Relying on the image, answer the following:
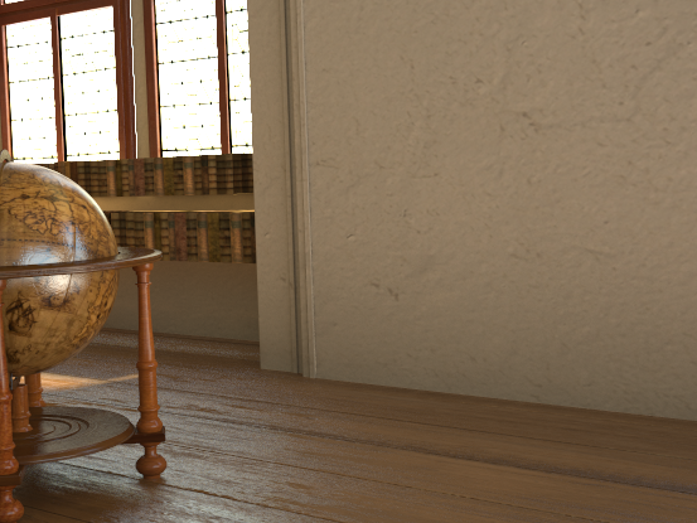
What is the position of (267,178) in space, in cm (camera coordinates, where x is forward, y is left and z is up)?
(723, 52, 54)

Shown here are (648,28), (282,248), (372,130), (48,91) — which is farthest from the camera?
(48,91)

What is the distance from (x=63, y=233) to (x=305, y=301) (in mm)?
2839

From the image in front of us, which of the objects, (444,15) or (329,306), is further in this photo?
(329,306)

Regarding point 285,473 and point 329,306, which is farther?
point 329,306

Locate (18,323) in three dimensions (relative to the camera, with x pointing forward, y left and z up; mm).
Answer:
(4277, 1288, -242)

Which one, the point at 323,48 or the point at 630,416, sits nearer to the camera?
the point at 630,416

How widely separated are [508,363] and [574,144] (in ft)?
4.10

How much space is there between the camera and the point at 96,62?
30.6ft

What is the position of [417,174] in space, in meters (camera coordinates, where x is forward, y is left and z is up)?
(6.48, -0.39, 0.50)

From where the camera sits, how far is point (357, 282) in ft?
22.3

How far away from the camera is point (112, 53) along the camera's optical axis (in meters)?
9.22

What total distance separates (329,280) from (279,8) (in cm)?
176

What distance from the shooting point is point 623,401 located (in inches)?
232

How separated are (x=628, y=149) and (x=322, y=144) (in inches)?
75.2

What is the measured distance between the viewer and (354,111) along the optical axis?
263 inches

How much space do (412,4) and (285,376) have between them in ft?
7.99

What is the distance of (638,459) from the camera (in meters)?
5.00

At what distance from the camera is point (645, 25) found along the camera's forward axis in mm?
5659

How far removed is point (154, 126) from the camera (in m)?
8.92

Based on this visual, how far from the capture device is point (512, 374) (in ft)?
20.5

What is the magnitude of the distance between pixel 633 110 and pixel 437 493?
2.33 m

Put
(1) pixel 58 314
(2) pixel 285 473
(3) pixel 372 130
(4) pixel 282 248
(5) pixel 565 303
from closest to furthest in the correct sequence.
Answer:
(1) pixel 58 314 → (2) pixel 285 473 → (5) pixel 565 303 → (3) pixel 372 130 → (4) pixel 282 248
